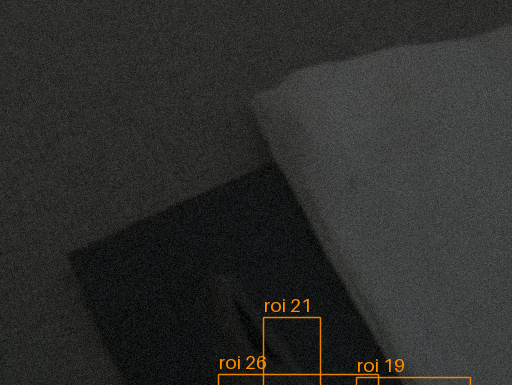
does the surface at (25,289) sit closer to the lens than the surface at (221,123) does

Yep

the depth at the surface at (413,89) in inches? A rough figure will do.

6 in

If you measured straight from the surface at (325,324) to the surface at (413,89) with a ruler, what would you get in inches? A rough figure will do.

2 in

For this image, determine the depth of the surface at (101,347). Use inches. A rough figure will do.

4 in

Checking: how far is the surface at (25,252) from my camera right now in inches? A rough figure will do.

5 in

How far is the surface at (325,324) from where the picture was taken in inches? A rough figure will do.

5 in

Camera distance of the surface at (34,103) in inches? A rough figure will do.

5 in

